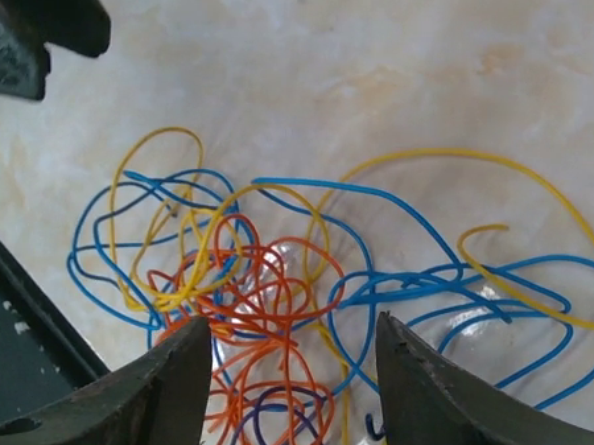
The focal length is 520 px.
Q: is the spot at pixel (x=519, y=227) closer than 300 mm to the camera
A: yes
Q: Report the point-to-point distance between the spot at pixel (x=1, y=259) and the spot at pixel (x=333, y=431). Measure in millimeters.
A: 222 mm
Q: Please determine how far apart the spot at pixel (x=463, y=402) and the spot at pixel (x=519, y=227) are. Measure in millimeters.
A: 115 mm
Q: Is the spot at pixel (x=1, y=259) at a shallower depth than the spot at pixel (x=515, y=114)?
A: no
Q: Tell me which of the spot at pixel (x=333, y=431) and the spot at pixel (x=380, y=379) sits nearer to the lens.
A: the spot at pixel (x=380, y=379)
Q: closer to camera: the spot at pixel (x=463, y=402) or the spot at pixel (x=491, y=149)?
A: the spot at pixel (x=463, y=402)
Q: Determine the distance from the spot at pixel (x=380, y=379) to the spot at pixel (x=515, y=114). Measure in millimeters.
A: 130 mm
